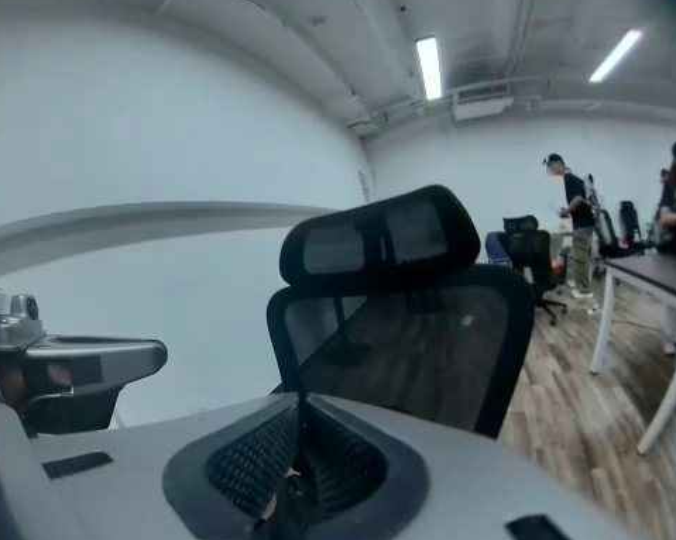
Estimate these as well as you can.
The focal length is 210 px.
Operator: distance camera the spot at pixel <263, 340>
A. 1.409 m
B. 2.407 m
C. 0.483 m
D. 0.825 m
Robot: A. 1.409 m
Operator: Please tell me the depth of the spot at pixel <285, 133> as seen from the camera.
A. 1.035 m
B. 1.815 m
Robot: B. 1.815 m
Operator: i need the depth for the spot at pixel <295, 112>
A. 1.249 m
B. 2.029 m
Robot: B. 2.029 m
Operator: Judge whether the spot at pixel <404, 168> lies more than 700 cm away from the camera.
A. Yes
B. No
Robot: B. No
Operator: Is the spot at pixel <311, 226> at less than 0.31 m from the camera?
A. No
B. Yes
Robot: A. No
